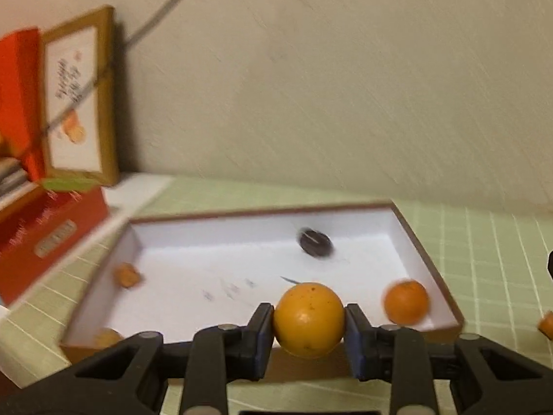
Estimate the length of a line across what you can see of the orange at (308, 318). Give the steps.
Real span ≈ 3.0 cm
Opposite edges: (308, 282), (308, 358)
Span in the image = 358 − 282 = 76 px
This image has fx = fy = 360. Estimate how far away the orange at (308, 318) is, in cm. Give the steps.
Depth = focal length × real span / span in the image = 360 × 3.0 / 76 = 14.2 cm
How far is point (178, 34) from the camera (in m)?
0.51
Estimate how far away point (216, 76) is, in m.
0.53
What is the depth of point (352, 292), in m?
0.35
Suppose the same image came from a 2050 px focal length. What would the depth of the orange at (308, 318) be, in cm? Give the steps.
Depth = focal length × real span / span in the image = 2050 × 3.0 / 76 = 80.9 cm
